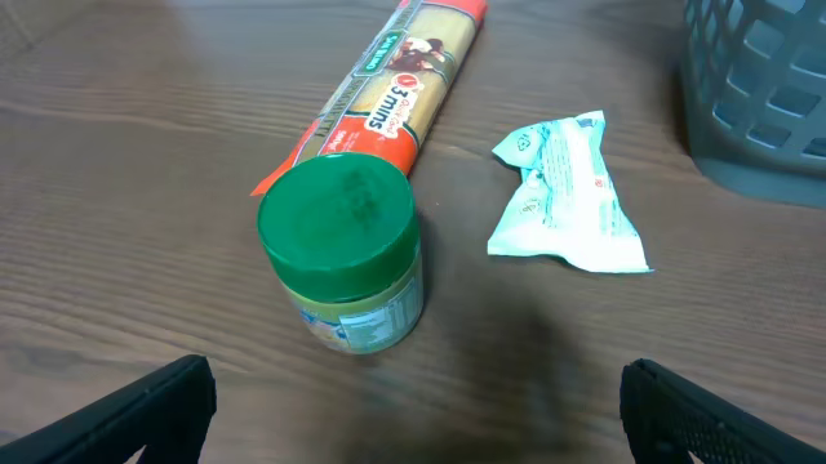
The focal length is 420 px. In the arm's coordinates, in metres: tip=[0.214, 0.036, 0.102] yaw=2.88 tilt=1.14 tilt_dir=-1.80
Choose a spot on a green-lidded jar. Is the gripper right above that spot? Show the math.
Green-lidded jar: pixel (337, 213)
Where the gripper would land: below the image
Offset right in the image: about -0.033 m
Offset up in the image: about 0.079 m
Image right, in the arm's axes = (cos(yaw), sin(yaw)) = (cos(2.88), sin(2.88)) = (-0.966, 0.259)
Image up, in the arm's axes = (-sin(yaw), cos(yaw)) = (-0.259, -0.966)
Move = offset right * image right + offset up * image up = -0.033 * (-0.966, 0.259) + 0.079 * (-0.259, -0.966) = (0.011, -0.085) m
Target = tip + move = (0.214, 0.036) + (0.011, -0.085) = (0.225, -0.049) m
Distance to move = sqrt(0.011^2 + (-0.085)^2) = 0.086 m
Lined up (within 0.02 m)? 0.086 >= 0.02, so no
